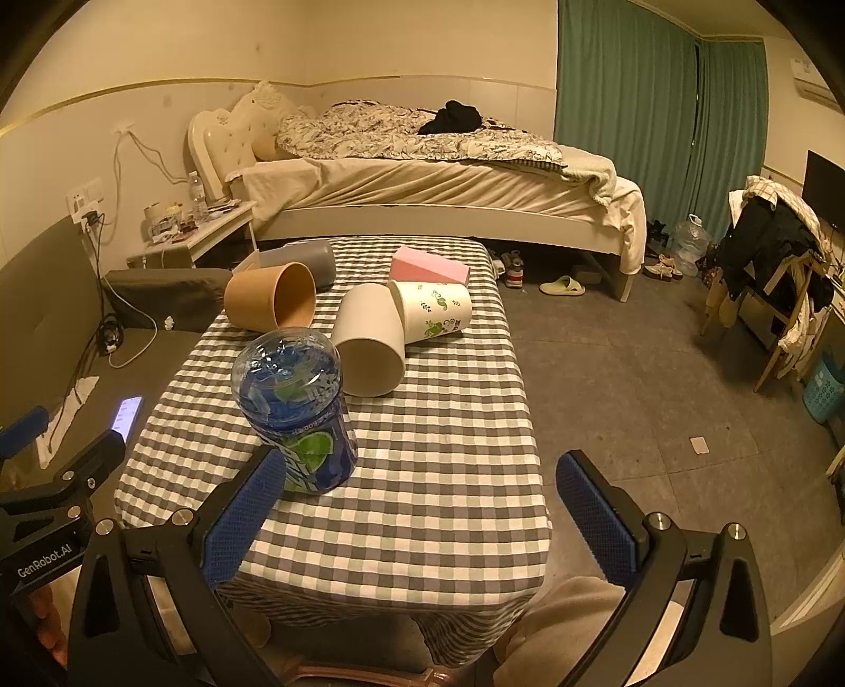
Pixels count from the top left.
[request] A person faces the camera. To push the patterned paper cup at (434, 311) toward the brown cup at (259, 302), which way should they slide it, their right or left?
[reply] Right.
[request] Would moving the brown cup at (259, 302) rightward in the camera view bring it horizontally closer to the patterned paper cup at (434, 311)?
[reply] Yes.
